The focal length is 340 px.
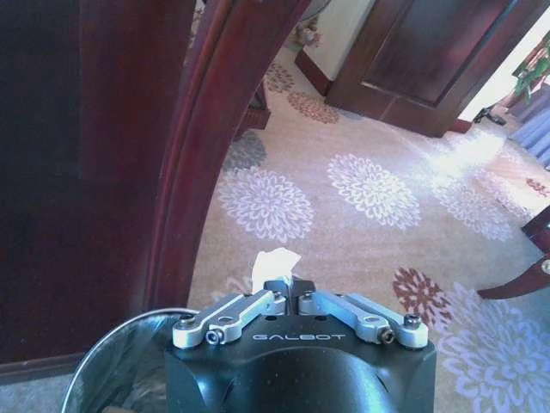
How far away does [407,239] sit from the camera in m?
1.243

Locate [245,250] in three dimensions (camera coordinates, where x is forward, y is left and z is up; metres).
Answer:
(0.906, 0.071, -0.114)

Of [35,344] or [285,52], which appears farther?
[285,52]

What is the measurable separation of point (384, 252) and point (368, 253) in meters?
0.073

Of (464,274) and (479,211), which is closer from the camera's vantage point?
(464,274)

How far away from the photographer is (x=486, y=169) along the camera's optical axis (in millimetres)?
2141

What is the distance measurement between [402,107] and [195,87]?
6.227 ft

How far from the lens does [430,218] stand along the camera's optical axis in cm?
142.0

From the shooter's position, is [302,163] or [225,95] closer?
[225,95]

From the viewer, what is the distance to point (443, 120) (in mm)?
2089

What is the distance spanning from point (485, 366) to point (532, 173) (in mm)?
2129

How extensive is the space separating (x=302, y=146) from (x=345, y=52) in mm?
695

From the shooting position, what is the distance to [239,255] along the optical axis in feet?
2.915

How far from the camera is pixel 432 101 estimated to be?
1.979 m

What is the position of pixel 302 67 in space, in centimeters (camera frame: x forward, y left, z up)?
(211.5, -19.2, 88.8)

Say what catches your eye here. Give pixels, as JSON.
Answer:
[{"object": "crumpled white paper wad", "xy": [275, 260]}]

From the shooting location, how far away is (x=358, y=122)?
1.852 m

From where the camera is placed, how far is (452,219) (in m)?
1.486
